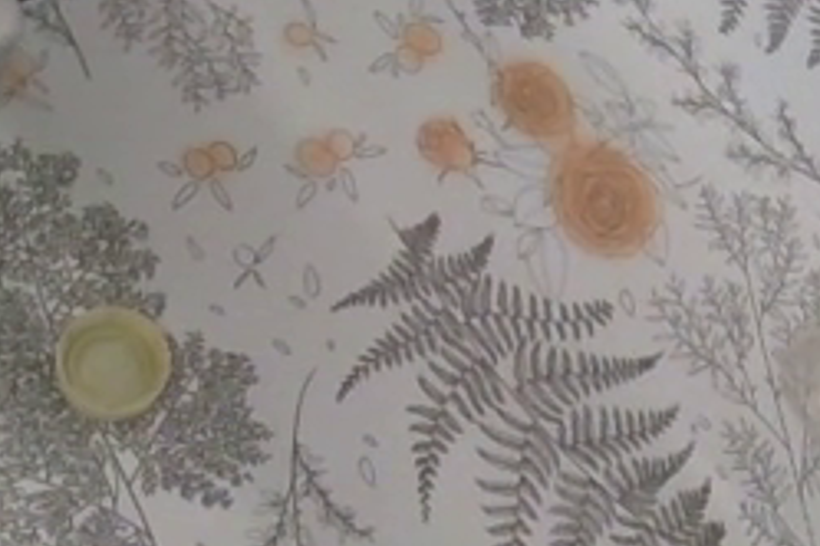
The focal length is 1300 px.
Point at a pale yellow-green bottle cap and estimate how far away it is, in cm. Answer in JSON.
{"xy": [110, 350], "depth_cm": 35.8}
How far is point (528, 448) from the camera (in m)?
0.40
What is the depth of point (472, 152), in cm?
42.0
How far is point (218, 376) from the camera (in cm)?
37.0
